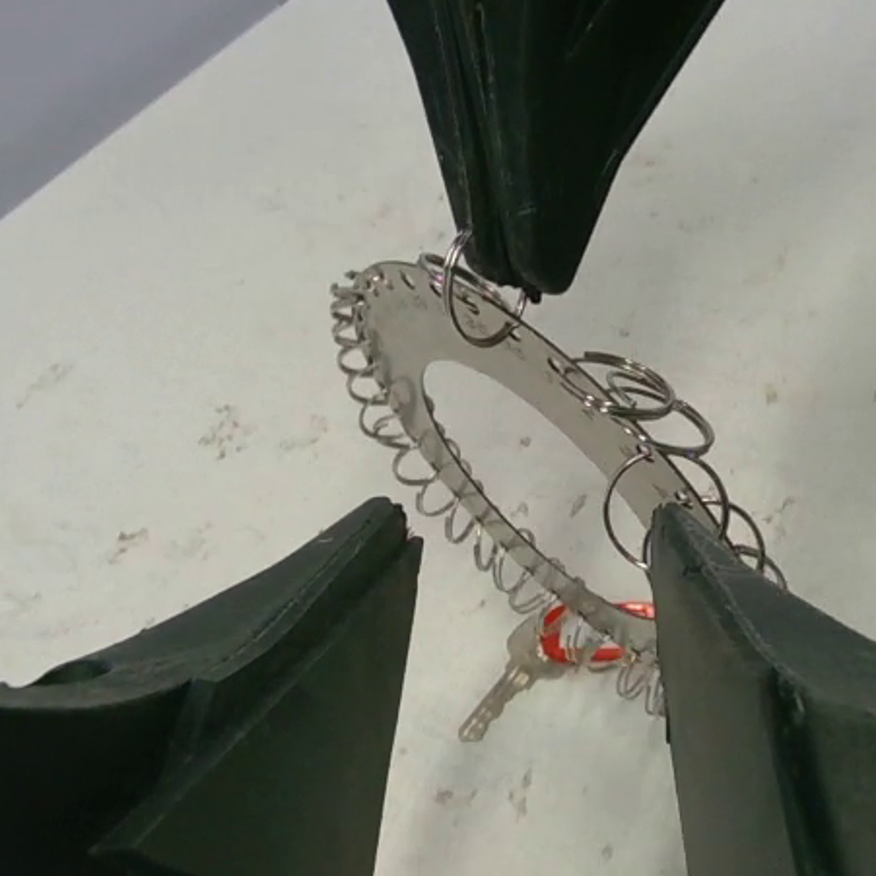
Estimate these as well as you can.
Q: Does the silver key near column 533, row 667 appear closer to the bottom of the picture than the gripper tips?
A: Yes.
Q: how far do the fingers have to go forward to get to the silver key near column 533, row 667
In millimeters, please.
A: 40 millimeters from the fingertips.
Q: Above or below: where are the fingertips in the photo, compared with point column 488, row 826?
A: The fingertips appear above point column 488, row 826 in the photo.
